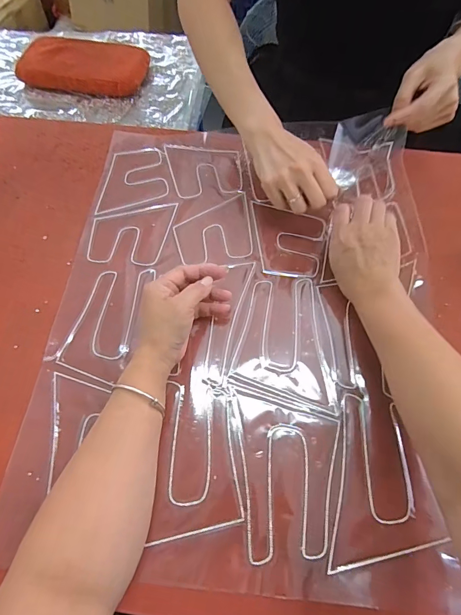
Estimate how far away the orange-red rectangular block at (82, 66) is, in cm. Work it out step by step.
Opposite edges: (17, 60), (148, 75)
Real span: about 27.2 cm
Apparent span = sqrt((148 - 17)^2 + (75 - 60)^2) = 132 px
Focal length: about 380 px
Distance = focal length * real span / apparent span = 380 * 27.2 / 132 = 78.3 cm
